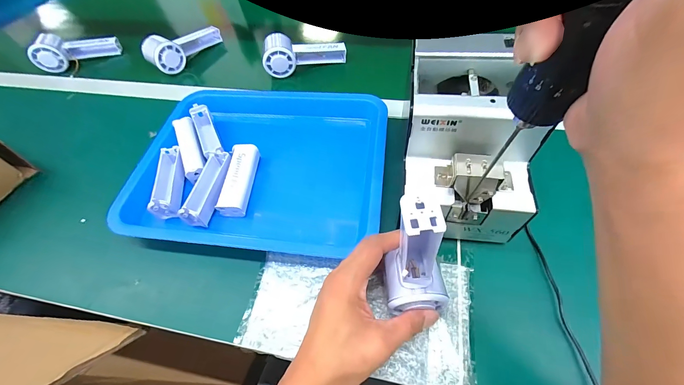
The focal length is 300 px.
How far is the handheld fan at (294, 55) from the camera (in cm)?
56.7
